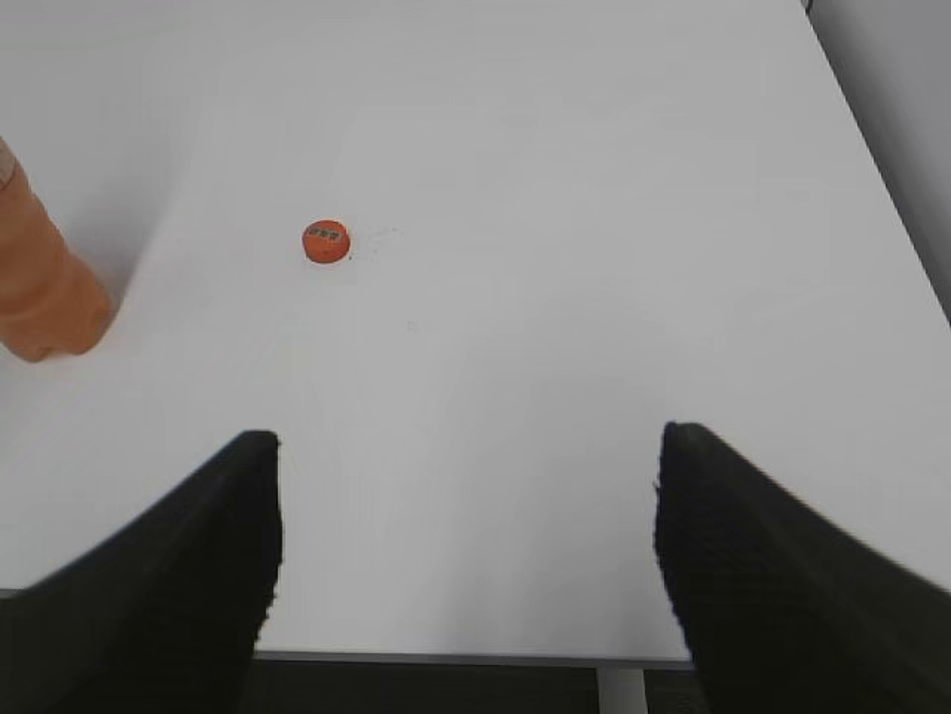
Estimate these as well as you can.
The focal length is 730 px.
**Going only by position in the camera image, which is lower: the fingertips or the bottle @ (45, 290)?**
the fingertips

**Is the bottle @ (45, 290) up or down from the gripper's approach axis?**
down

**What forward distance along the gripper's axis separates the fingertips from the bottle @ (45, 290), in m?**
0.289

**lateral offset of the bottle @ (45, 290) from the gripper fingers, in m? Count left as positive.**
+0.232

